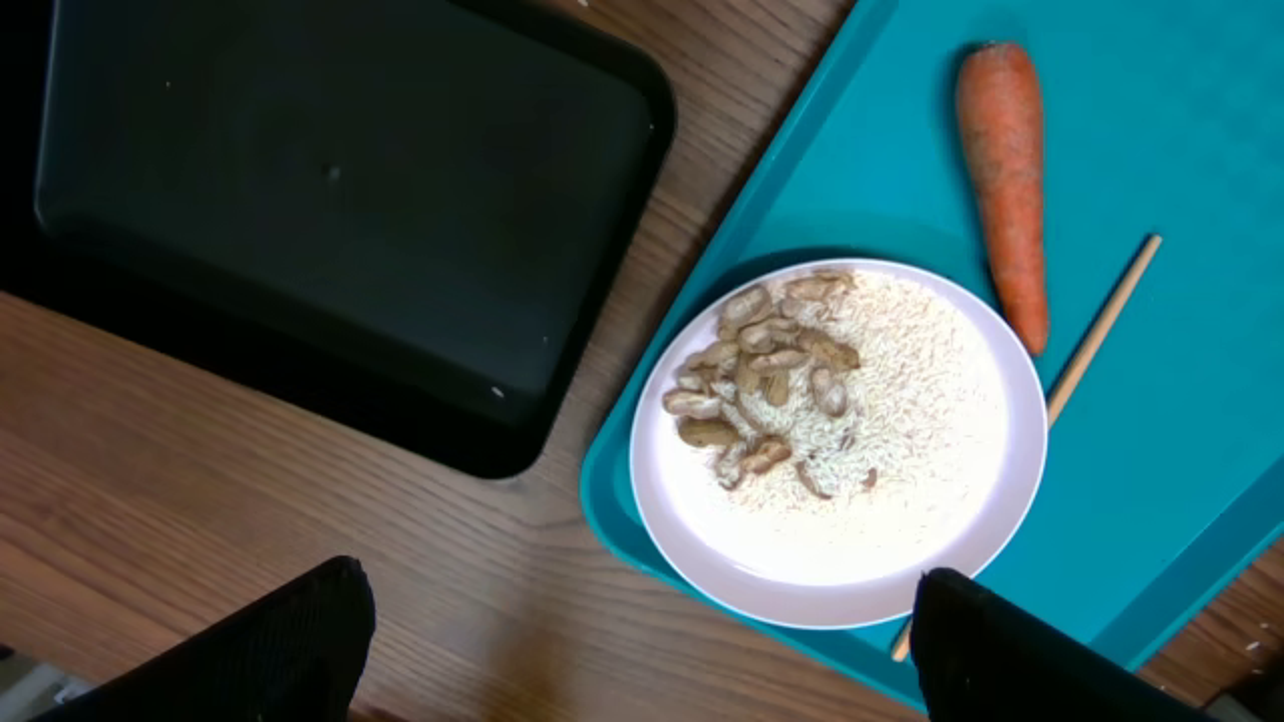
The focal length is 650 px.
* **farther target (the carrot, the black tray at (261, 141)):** The black tray
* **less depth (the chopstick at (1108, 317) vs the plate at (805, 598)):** The chopstick
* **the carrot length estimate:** 119 millimeters
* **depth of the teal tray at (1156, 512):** 319 millimeters
